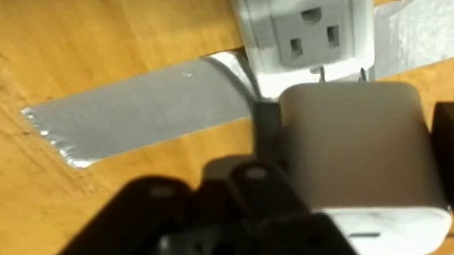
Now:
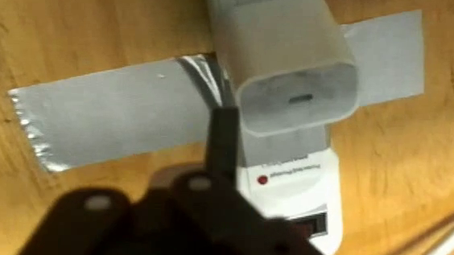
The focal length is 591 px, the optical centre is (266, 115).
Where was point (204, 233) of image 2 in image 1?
on the gripper
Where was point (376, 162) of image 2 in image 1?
hidden
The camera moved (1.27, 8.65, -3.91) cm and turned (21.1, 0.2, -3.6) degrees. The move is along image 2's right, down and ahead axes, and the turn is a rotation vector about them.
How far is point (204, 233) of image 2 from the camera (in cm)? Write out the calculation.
In image 1: it moves with the camera, so can't triangulate
Depth by eye ~ 10.3 cm
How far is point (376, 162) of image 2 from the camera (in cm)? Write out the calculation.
In image 1: hidden, so can't triangulate
Depth by eye ~ 32.0 cm
